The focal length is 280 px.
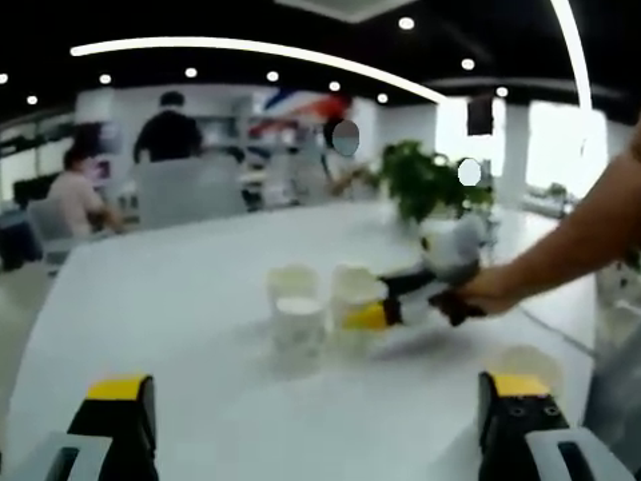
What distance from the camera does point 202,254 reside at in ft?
2.277

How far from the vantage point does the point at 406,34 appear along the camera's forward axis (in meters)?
3.160

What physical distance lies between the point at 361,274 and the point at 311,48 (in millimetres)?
4793

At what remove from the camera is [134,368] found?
28.2cm

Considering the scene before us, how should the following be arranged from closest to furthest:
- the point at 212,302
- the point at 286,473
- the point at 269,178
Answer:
the point at 286,473 < the point at 212,302 < the point at 269,178

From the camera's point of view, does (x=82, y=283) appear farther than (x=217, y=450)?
Yes

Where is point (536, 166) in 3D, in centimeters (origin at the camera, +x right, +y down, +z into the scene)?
(392.5, -140.2, 395.7)

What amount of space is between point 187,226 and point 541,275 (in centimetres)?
105.9

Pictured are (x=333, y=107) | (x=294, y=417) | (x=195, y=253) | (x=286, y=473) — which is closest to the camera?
(x=286, y=473)

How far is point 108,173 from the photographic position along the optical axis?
228.3cm

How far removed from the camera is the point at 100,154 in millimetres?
2126

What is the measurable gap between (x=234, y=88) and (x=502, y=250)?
523.5 cm

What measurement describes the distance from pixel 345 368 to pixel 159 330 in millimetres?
281

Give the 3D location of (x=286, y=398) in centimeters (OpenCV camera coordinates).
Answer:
(-3.5, 17.0, 27.1)

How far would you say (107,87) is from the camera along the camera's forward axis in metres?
3.235

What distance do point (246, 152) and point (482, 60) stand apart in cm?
451.9

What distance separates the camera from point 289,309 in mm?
304

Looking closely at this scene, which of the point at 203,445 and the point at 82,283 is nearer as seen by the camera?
the point at 203,445

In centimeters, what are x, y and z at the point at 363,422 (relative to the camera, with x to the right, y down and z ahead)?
(4.6, 18.1, 24.0)

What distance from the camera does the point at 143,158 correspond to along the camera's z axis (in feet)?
6.723

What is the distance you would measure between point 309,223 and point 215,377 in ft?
2.544

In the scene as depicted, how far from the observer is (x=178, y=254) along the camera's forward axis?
0.689 m

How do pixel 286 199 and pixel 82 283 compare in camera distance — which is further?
pixel 286 199
